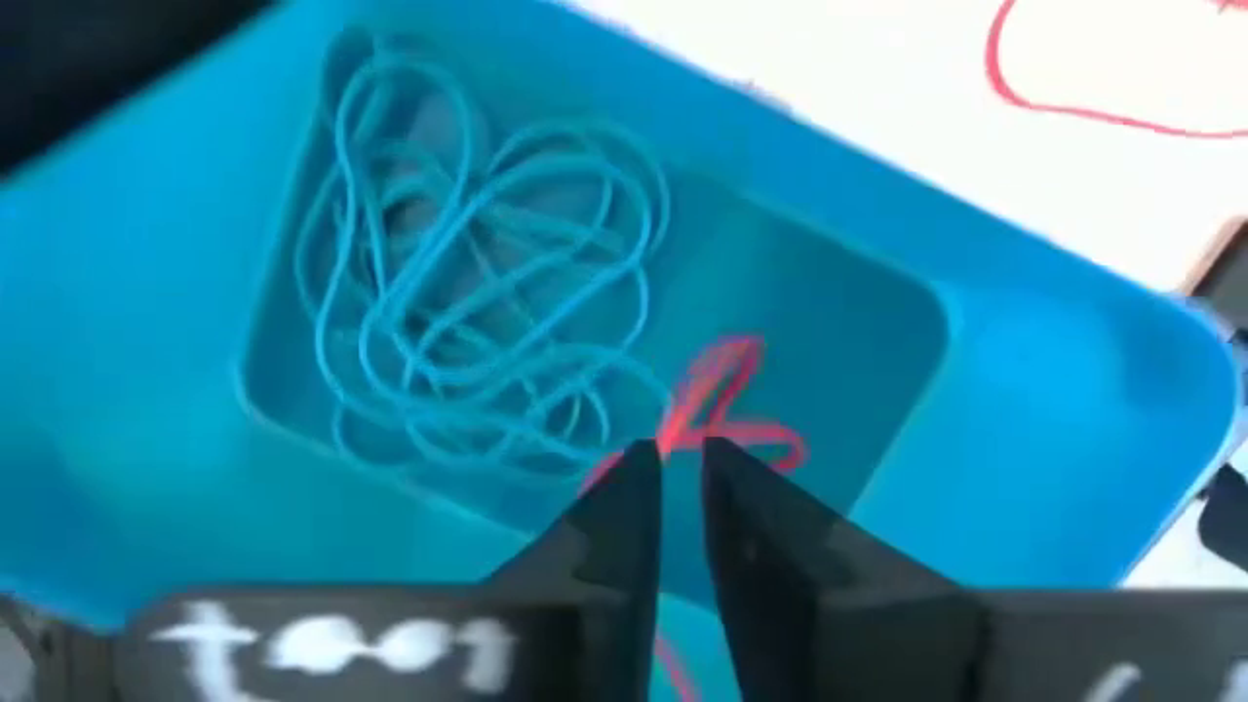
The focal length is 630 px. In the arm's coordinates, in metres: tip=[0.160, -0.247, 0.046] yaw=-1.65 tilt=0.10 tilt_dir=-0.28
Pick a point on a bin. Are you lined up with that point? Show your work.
Bin: pixel (1092, 390)
Spot straight below the gripper: (664, 379)
Error right in the picture ≈ 0.076 m
Error up in the picture ≈ 0.010 m
Picture right, in the arm's axes = (cos(yaw), sin(yaw)) = (cos(-1.65), sin(-1.65)) = (-0.079, -0.997)
Picture up, in the arm's axes = (-sin(yaw), cos(yaw)) = (0.997, -0.079)
Move = error right * picture right + error up * picture up = 0.076 * (-0.079, -0.997) + 0.010 * (0.997, -0.079) = (0.004, -0.077) m
Goal = tip + move = (0.160, -0.247) + (0.004, -0.077) = (0.164, -0.324) m
Length of the move = sqrt(0.004^2 + (-0.077)^2) = 0.077 m
Lined up (within 0.02 m)? 0.077 >= 0.02, so no
